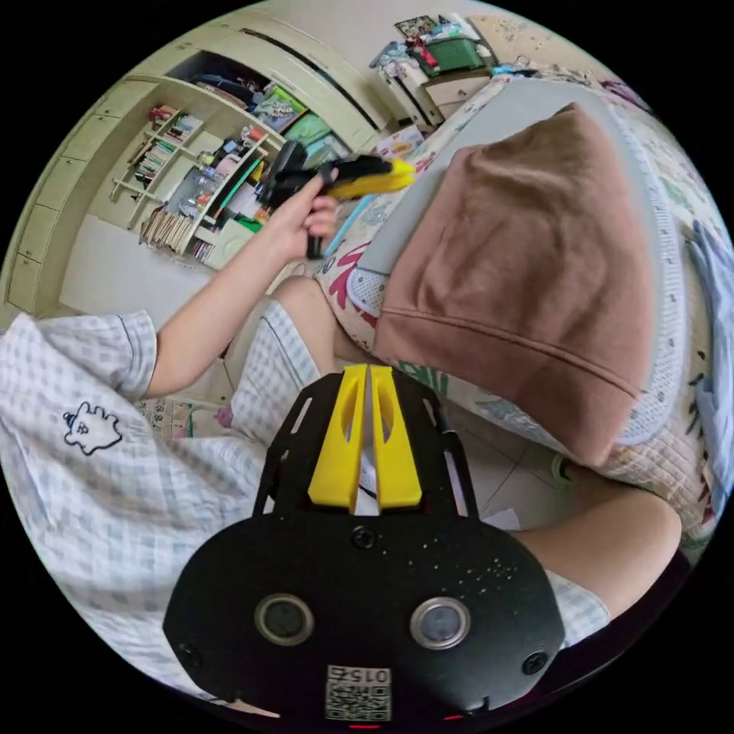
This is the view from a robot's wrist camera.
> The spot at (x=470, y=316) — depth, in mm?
Approximately 197 mm.
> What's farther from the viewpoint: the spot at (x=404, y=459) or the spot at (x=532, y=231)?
The spot at (x=532, y=231).
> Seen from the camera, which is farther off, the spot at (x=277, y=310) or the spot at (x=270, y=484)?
The spot at (x=277, y=310).
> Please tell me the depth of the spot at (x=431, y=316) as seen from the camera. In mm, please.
Approximately 229 mm.
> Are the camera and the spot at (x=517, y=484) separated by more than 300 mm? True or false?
True.
